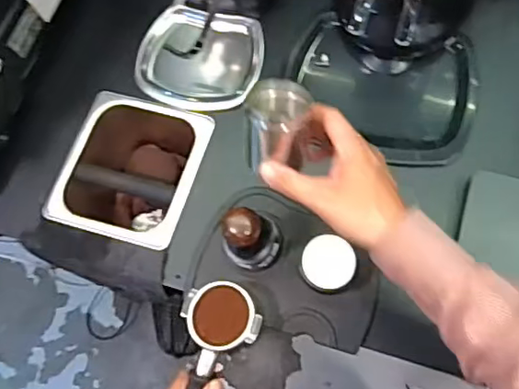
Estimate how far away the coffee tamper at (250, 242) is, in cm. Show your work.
Endpoints: (249, 208), (249, 270)
Physical span ≈ 6.5 cm
Span in pixels = 270 - 208 = 62 px
Focal length ≈ 550 px
Depth = focal length × physical span / span in pixels = 550 × 6.5 / 62 = 57.7 cm
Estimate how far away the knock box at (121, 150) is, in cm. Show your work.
Endpoints: (153, 103), (102, 236)
Physical span ≈ 18.7 cm
Span in pixels = √((153 - 102)² + (236 - 103)²) = 142 px
Depth = focal length × physical span / span in pixels = 550 × 18.7 / 142 = 72.4 cm
